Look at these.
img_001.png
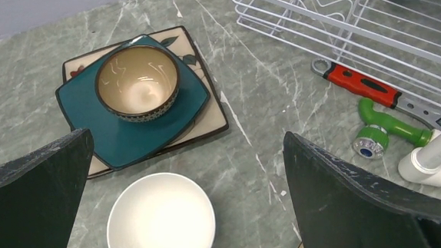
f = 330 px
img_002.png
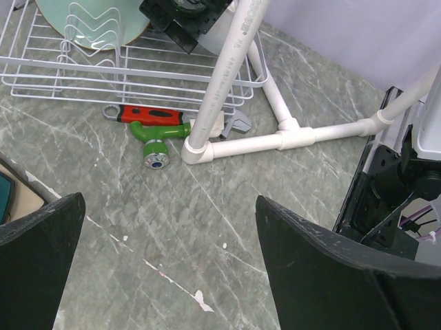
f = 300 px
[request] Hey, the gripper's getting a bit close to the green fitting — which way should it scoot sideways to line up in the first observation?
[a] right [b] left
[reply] a
